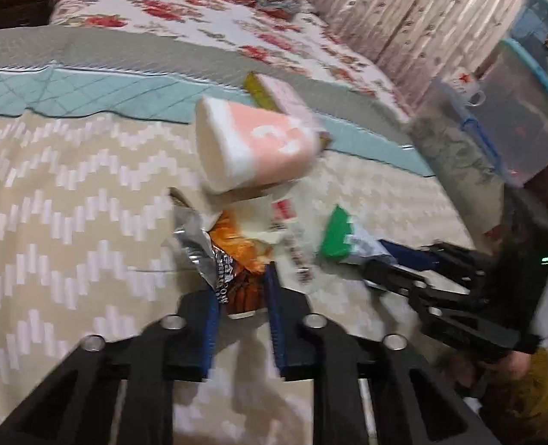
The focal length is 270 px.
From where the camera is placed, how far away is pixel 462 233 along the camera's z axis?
1.482ft

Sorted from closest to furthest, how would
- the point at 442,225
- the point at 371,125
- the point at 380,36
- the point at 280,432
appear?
the point at 280,432
the point at 442,225
the point at 371,125
the point at 380,36

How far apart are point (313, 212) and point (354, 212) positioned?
0.202 feet

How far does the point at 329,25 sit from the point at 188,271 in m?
1.794

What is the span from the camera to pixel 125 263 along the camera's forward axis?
0.396 feet

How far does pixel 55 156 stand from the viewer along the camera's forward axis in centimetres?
12.0

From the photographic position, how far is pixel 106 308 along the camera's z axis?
0.103 meters

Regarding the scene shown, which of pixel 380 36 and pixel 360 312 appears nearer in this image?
pixel 360 312

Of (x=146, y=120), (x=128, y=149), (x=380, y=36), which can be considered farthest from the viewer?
(x=380, y=36)

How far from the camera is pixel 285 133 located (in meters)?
0.176

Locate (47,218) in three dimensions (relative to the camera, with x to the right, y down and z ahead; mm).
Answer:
(-122, -1, 104)

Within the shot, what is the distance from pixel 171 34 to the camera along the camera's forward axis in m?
0.461

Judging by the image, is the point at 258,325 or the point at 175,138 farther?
the point at 175,138

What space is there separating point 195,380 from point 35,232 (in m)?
0.115

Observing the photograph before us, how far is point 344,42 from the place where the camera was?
4.295 ft

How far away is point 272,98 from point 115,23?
0.495 meters

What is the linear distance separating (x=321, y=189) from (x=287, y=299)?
17.3 cm

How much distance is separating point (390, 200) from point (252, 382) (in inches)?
11.30

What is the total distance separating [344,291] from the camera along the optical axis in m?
0.194

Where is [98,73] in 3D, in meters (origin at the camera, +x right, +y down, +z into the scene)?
(-0.167, -0.145, 0.182)

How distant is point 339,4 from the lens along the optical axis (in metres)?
1.197

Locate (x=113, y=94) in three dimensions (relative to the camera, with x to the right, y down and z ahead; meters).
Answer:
(-0.136, -0.110, 0.177)

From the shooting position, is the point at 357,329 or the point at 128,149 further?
the point at 357,329
